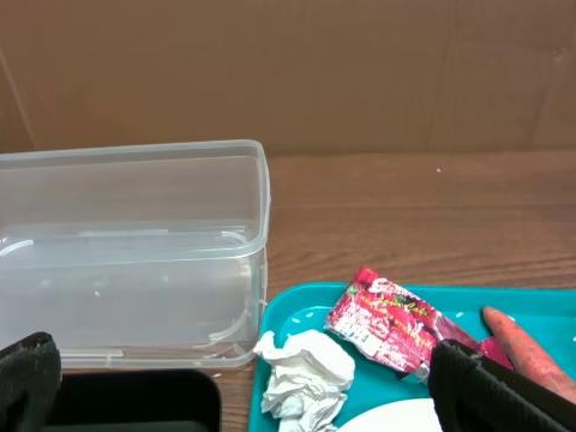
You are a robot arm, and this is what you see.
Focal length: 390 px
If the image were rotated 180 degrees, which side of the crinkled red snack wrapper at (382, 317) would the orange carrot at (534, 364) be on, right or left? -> left
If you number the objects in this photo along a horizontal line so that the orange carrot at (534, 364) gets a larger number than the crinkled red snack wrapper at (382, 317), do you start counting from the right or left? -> left
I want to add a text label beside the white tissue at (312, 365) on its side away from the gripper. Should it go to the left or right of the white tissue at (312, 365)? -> right
